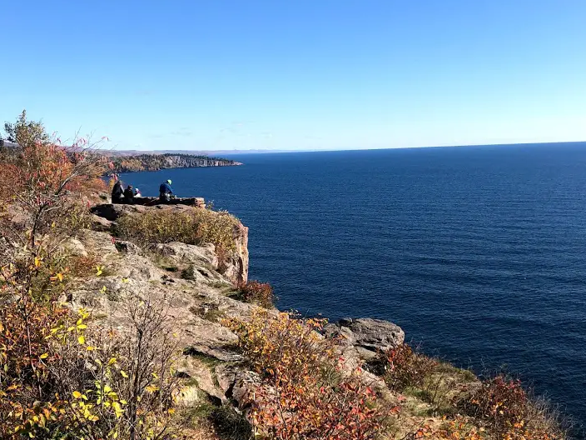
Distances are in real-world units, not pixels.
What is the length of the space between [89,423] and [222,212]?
2727 cm

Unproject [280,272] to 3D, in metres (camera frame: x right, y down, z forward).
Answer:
(-1.37, 5.95, 50.30)

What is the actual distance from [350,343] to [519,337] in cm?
1972

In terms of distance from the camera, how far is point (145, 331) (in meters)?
6.28

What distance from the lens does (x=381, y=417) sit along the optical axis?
34.5 ft

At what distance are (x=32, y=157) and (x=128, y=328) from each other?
511 inches

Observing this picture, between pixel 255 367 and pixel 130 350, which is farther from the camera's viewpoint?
pixel 255 367

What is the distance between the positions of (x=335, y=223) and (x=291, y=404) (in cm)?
6953

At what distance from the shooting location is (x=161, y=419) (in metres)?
6.79

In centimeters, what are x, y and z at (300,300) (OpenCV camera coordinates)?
(77, 766, 4200)

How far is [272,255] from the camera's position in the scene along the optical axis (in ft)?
187

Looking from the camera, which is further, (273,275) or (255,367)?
(273,275)

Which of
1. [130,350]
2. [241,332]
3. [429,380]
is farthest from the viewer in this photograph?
[429,380]

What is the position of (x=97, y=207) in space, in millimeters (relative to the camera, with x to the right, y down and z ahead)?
(-13183, -876, 29616)

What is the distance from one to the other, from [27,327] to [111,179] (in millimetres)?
25945

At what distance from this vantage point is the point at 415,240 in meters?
62.2

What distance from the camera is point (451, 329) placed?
1369 inches

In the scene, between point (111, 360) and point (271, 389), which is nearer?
point (111, 360)

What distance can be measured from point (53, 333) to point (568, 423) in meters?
26.5

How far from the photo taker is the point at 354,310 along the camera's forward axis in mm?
39268

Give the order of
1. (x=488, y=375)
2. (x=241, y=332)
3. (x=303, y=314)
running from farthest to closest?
(x=303, y=314) → (x=488, y=375) → (x=241, y=332)

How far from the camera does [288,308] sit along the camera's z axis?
39772 mm

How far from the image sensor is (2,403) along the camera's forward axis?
614 centimetres
